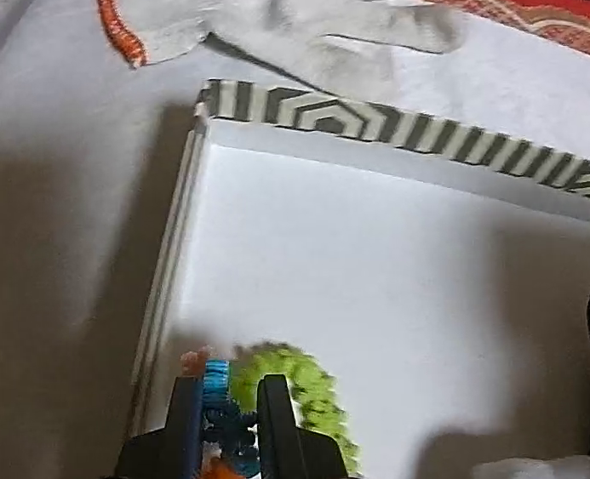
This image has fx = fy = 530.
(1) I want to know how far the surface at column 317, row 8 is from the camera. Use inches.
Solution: 9.3 inches
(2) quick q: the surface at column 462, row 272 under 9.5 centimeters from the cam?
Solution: nope
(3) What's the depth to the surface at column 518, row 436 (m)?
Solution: 0.165 meters
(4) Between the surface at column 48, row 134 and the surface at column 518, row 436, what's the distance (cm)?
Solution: 21.1 centimeters
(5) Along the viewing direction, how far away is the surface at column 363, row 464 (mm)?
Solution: 152 millimeters
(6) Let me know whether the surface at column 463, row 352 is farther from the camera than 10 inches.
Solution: nope
